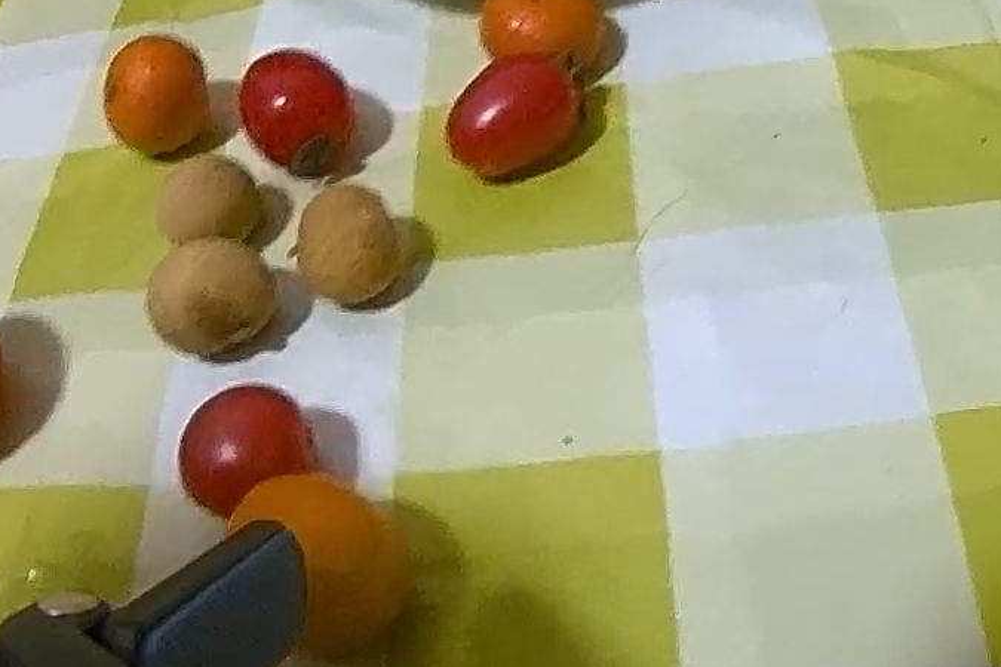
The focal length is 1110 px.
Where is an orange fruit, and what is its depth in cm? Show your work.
Location: (359, 571)
Edge pixels: (286, 474), (377, 638)
Size in pixels = sqrt((377 - 286)^2 + (638 - 474)^2) = 188 px
Real size: about 3.4 cm
Depth = focal length * real size / size in pixels = 1110 * 3.4 / 188 = 20.1 cm
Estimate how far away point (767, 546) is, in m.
0.210
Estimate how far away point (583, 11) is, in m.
0.288
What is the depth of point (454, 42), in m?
0.313
